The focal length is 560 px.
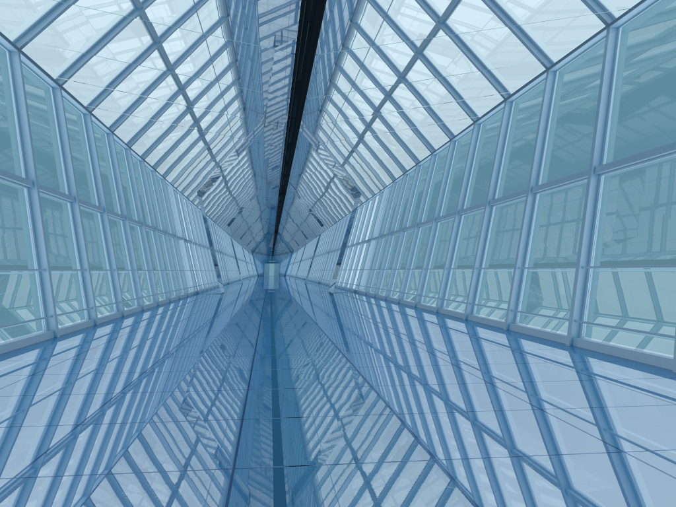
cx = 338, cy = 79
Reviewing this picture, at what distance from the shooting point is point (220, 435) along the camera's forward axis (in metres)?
3.26

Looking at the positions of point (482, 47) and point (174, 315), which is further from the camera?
point (174, 315)

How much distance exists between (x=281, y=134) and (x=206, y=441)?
849cm

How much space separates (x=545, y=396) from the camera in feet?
13.9

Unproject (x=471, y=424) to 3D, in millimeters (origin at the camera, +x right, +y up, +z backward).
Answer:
(831, -2142, -3473)

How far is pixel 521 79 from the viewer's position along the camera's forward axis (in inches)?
427

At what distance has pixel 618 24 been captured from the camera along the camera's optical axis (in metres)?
8.52

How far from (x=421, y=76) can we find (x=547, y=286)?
26.3 metres

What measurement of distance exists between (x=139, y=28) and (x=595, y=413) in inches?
252

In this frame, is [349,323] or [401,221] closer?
[349,323]

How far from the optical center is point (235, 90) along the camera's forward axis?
926 centimetres

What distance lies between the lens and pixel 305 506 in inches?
89.3

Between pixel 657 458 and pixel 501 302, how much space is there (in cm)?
2753

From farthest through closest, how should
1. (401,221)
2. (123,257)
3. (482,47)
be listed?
(401,221) → (123,257) → (482,47)

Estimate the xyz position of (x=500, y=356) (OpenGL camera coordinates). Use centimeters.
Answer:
(179, -306, -616)

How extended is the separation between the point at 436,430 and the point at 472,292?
8.17 meters

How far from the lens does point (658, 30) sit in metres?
46.3

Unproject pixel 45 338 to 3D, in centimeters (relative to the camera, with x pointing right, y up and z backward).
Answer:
(-410, -364, -783)

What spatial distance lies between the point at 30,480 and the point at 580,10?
749 cm

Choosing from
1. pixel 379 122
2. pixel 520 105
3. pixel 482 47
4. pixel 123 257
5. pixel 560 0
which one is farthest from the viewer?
pixel 520 105

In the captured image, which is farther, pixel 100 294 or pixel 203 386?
pixel 100 294

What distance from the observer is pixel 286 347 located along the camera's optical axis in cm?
698

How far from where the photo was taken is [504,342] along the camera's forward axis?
24.3 feet
